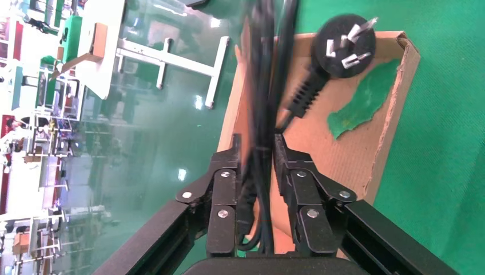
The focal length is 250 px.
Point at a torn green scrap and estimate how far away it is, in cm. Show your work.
Position in the image: (363, 103)
Opposite edges: (357, 89), (378, 109)
Apparent size = √((378 − 357)² + (109 − 89)²) = 29 px
True size ≈ 3.0 cm
Depth = focal length × true size / apparent size = 250 × 3.0 / 29 = 25.9 cm
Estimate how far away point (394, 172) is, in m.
0.24
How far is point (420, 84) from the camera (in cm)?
22.5
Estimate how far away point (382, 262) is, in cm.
8.7
